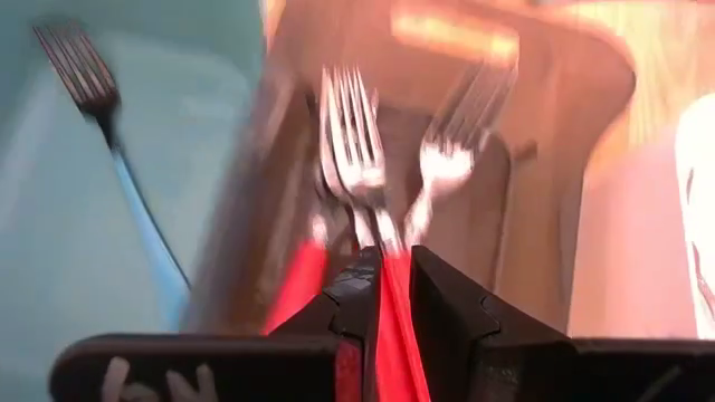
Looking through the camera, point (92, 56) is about 0.193m away.
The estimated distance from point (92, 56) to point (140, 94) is 0.032m.
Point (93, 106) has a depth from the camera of 0.189m.
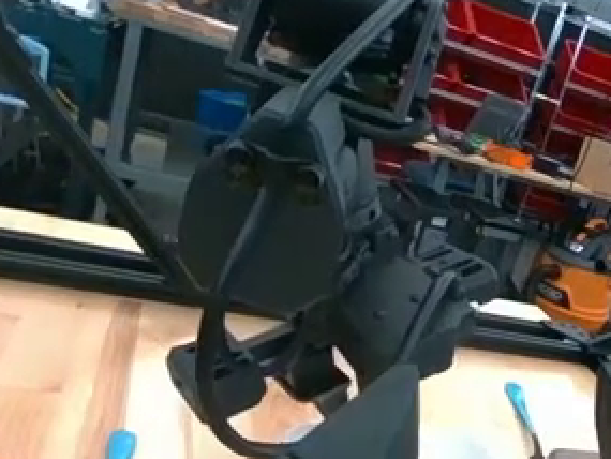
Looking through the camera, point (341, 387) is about 0.377m away.
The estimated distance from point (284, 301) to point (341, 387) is 0.126m.
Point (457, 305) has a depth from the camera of 0.324m.
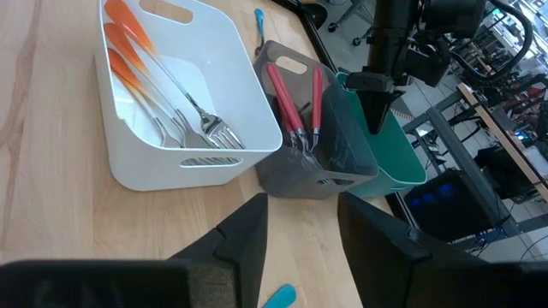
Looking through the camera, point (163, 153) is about 0.191m away.
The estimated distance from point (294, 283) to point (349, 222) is 0.220m.
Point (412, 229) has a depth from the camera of 0.073m.
